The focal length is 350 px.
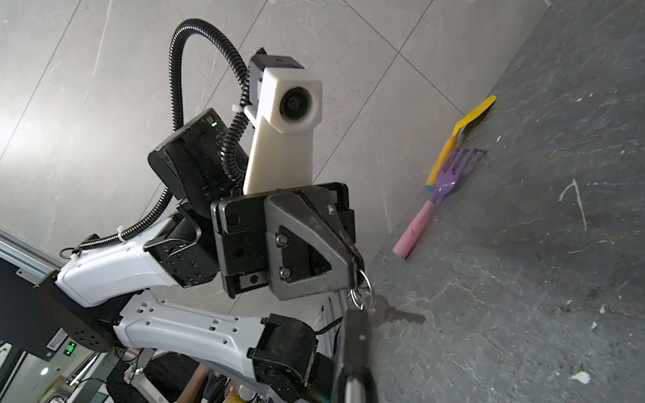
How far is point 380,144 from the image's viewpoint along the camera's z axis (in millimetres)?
763

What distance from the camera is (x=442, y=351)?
37.0 cm

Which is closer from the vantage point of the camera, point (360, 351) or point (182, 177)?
point (360, 351)

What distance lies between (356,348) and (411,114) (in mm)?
715

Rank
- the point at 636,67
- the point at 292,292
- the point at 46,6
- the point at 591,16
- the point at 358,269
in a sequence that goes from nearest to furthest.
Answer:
the point at 358,269, the point at 292,292, the point at 636,67, the point at 591,16, the point at 46,6

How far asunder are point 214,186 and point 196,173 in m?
0.016

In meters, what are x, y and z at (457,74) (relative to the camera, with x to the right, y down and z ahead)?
(0.288, -0.249, 0.747)

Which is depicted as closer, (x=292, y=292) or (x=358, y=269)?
(x=358, y=269)

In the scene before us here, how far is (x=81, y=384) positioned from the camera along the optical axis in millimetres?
873

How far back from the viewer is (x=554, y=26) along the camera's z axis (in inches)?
22.99

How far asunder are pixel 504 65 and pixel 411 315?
0.572 m

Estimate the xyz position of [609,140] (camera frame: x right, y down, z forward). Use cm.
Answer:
(28.8, -5.7, 33.3)

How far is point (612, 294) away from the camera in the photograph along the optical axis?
0.242m

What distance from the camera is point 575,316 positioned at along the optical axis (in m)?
0.258

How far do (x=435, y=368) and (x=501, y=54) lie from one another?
25.71 inches

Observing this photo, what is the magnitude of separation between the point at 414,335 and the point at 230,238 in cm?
30.2

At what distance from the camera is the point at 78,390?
86.4cm

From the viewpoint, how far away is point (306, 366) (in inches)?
17.86

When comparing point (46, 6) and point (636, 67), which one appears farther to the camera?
point (46, 6)

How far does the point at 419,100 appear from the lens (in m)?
0.752

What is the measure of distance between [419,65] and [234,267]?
64.5cm

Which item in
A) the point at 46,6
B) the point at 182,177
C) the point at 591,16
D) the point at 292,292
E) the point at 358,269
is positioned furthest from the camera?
the point at 46,6

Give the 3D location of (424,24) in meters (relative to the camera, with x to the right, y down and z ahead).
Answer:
(0.210, -0.332, 0.730)
